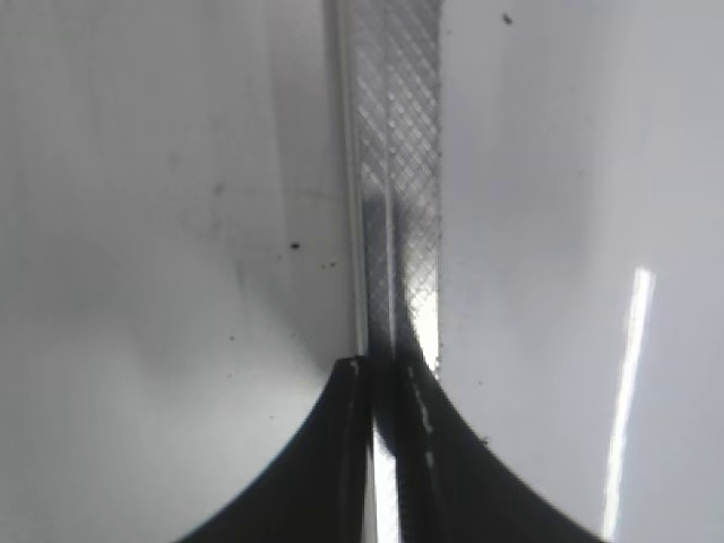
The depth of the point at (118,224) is 4.2 in.
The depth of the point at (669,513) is 5.9 in.
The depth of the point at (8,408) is 4.4 in.
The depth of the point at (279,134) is 4.2 in.
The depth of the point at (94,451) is 4.7 in.
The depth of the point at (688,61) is 4.3 in.
